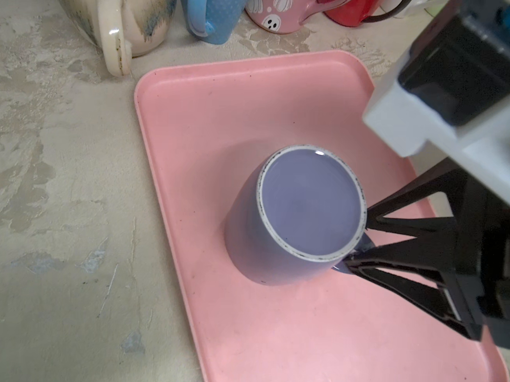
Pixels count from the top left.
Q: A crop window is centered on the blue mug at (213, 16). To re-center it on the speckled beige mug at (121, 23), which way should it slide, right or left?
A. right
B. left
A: B
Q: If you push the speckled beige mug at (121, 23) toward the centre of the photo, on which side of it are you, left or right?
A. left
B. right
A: A
